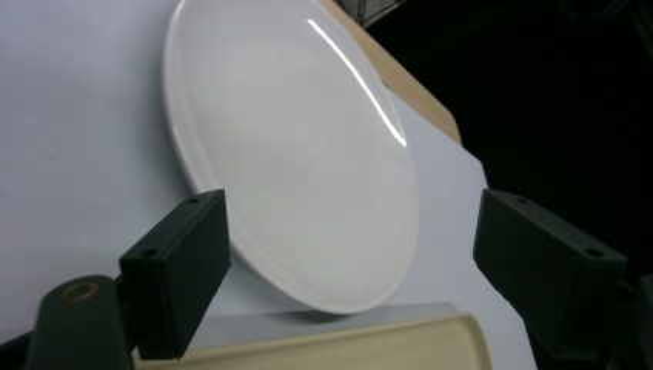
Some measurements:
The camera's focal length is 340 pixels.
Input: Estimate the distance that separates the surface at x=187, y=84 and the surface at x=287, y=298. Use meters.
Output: ~0.110 metres
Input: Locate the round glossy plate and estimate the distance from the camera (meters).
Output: x=308, y=154, 0.206 metres
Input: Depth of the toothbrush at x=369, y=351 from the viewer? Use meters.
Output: not in the image
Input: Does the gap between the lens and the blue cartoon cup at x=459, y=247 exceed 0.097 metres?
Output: blue cartoon cup not visible
